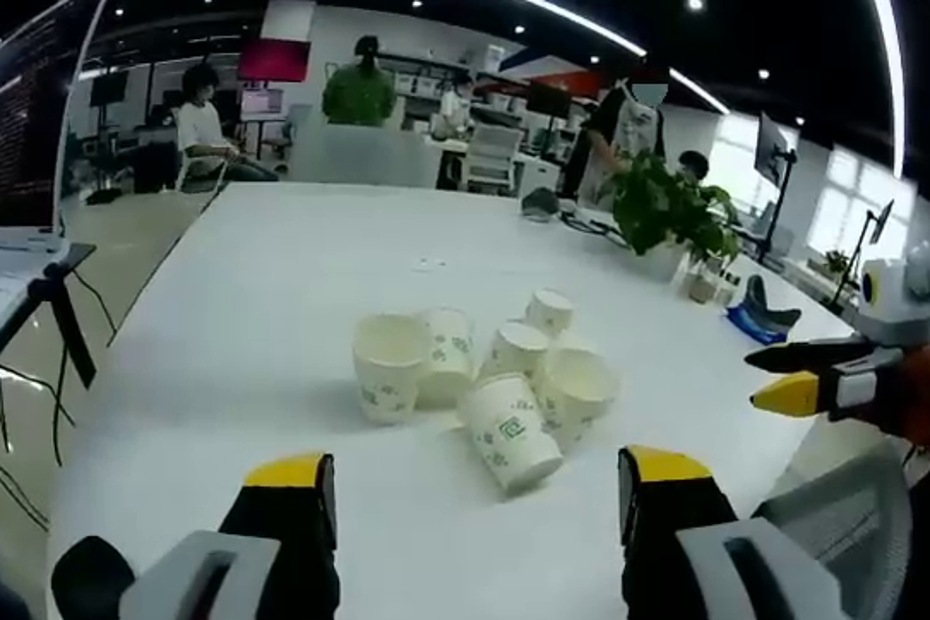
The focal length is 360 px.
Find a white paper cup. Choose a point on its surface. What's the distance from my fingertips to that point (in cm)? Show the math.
Where the fingertips would meet: at (466, 426), depth ≈ 12.4 cm
White paper cup: at (391, 343), depth ≈ 30.5 cm
Forward = object depth − fingertip depth = 30.5 − 12.4 = 18.1 cm
Right of the fingertips ≈ -6.8 cm
Down from the fingertips ≈ -0.2 cm
Distance = √(forward² + right² + down²) = √(18.1² + (-6.8)² + (-0.2)²) = 19.3 cm
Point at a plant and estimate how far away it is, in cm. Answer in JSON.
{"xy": [661, 206], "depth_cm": 74.3}
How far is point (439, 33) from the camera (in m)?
4.26
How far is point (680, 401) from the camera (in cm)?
41.8
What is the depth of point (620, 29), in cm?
353.9
